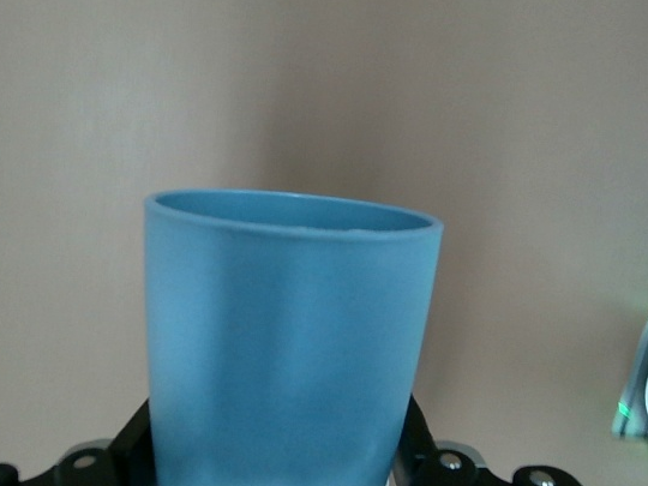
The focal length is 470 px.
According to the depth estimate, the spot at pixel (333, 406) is 119 millimetres from the camera.
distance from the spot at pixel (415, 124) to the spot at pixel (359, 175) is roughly 70 millimetres
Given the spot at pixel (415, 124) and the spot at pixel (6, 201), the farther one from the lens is the spot at pixel (415, 124).
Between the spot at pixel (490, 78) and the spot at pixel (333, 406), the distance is 396 millimetres.
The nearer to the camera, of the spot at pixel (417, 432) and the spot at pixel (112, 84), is the spot at pixel (417, 432).
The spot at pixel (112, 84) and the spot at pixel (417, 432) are 344 millimetres apart.
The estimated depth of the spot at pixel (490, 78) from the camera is 429 millimetres.
